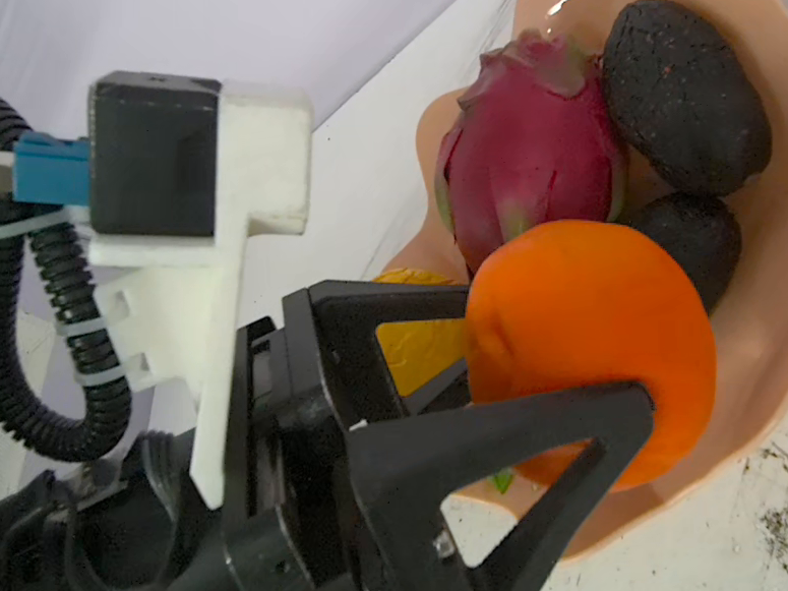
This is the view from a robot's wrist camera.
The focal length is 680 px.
If you measured the blackish bumpy oval fruit at (684,105) with a tape, what would you get along its longest side? Round it. 0.08 meters
Next, the distance between the blackish bumpy oval fruit at (684,105) and the dragon fruit at (529,156). Round it. 0.07 meters
